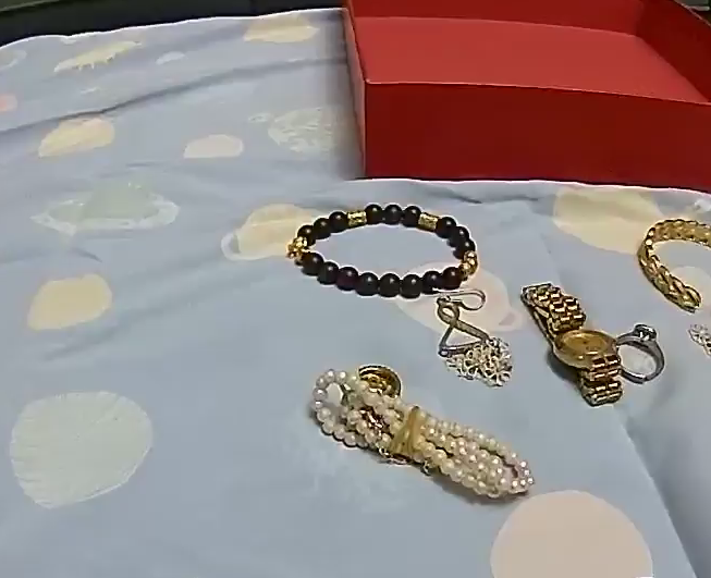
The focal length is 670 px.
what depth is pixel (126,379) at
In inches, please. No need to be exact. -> 9 in
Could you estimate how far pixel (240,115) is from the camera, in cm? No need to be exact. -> 36 cm
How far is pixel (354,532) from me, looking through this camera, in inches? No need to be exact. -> 7 in
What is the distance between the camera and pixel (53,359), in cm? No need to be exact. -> 22 cm
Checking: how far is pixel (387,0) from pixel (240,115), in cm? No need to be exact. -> 18 cm
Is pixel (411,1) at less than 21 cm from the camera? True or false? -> False
